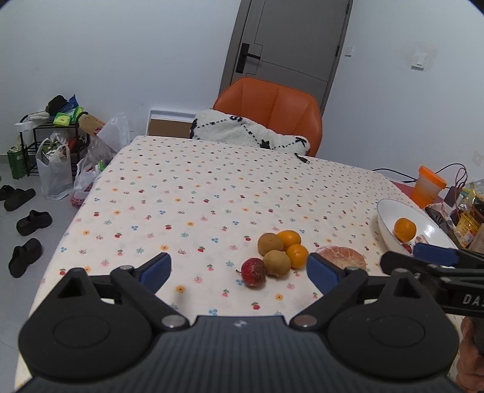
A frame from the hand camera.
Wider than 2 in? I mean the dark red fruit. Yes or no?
no
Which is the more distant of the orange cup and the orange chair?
That would be the orange chair.
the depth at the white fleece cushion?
Depth: 33.4 in.
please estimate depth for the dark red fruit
Around 7.5 in.
